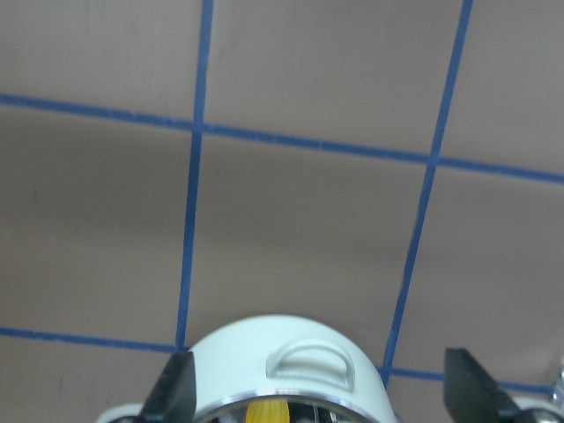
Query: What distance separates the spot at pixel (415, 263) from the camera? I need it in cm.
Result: In camera coordinates, the spot at pixel (415, 263) has a depth of 44.1 centimeters.
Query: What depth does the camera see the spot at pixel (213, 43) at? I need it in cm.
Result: The spot at pixel (213, 43) is at a depth of 37.1 centimeters.
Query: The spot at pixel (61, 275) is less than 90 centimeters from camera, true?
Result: Yes.
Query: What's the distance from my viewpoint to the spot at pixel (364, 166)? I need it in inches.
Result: The distance from the camera to the spot at pixel (364, 166) is 16.2 inches.
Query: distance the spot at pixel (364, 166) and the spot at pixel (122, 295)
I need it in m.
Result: The distance of the spot at pixel (364, 166) from the spot at pixel (122, 295) is about 0.284 meters.
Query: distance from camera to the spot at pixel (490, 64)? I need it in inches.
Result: In camera coordinates, the spot at pixel (490, 64) has a depth of 15.4 inches.
